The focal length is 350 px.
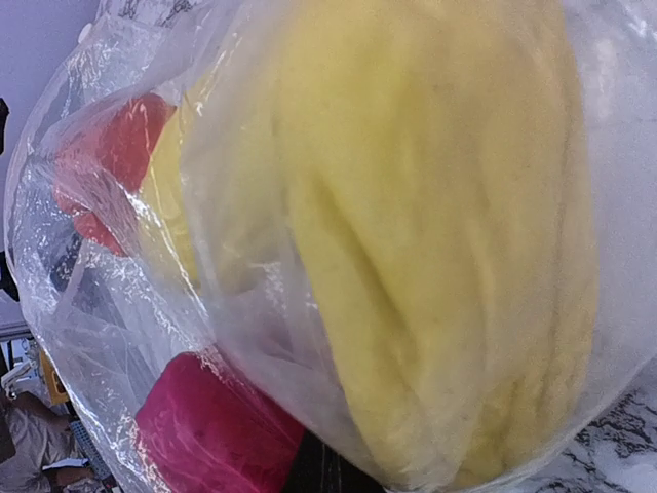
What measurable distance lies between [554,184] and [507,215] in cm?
1.5

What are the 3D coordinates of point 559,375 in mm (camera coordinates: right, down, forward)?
(61, 33, 71)

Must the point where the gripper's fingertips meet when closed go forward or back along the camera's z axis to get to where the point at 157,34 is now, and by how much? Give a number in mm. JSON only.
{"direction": "forward", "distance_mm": 137}

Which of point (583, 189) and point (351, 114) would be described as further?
point (351, 114)

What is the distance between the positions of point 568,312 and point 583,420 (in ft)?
0.10

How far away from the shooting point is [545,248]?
0.07 m

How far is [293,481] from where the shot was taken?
0.06m

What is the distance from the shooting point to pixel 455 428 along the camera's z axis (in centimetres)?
7.9

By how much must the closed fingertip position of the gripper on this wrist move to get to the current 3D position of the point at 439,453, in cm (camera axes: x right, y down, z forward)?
(3.0, 0.3, -1.5)

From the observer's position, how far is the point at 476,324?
0.08 metres

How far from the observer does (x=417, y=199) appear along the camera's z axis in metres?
0.09

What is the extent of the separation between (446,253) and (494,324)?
0.071ft

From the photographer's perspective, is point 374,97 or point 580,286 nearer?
point 580,286

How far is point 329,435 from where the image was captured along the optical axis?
8.0 cm

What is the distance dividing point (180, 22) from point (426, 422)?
0.27 meters

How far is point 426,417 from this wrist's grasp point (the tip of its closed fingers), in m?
0.03

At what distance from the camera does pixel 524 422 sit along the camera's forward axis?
0.07 m

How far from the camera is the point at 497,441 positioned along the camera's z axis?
78mm

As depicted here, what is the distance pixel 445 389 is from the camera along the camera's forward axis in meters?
0.08

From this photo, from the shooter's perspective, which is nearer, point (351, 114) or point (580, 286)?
point (580, 286)

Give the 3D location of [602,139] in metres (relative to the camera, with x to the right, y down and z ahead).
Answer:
(0.070, -0.026, 0.066)

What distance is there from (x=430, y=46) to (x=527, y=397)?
0.10m

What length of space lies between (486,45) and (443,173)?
0.04m

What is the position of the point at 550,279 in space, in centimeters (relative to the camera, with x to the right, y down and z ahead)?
(5.6, 0.9, 7.3)
